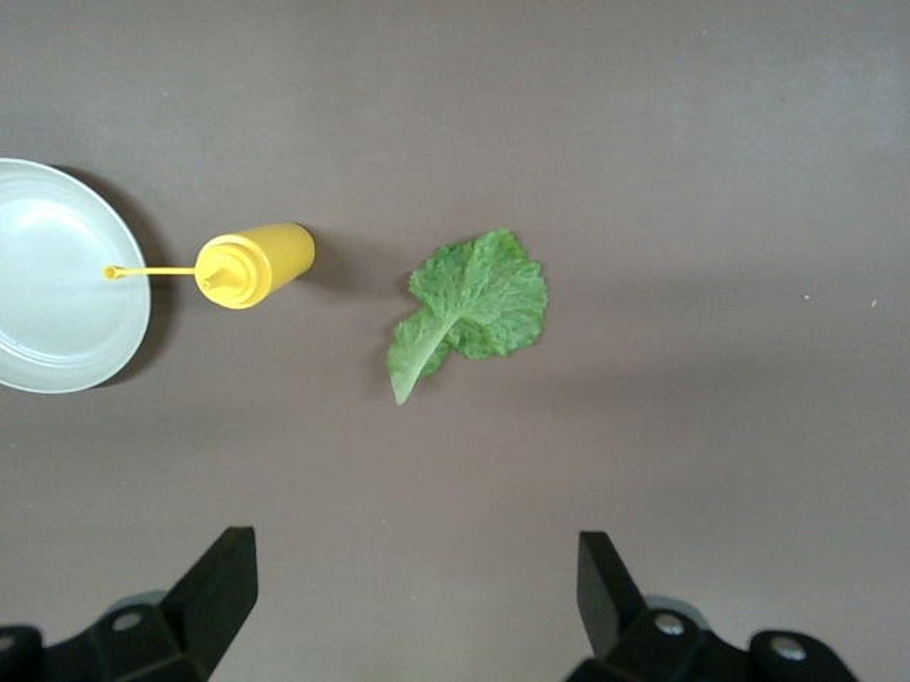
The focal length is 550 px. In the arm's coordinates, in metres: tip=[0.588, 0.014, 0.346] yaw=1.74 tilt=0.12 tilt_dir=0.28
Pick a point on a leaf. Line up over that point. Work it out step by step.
Leaf: pixel (481, 291)
Where the gripper would land: (437, 326)
Offset right in the image ≈ 0.039 m
Offset up in the image ≈ 0.030 m
Image right, in the arm's axes = (cos(yaw), sin(yaw)) = (cos(1.74), sin(1.74)) = (-0.168, 0.986)
Image up, in the arm's axes = (-sin(yaw), cos(yaw)) = (-0.986, -0.168)
Move = offset right · image right + offset up · image up = 0.039 · (-0.168, 0.986) + 0.030 · (-0.986, -0.168) = (-0.036, 0.033) m
Target = tip + move = (0.588, 0.014) + (-0.036, 0.033) = (0.552, 0.047) m
Length of the move = √((-0.036)² + 0.033²) = 0.049 m
Lined up before moving (within 0.02 m)? 0.049 ≥ 0.02, so no
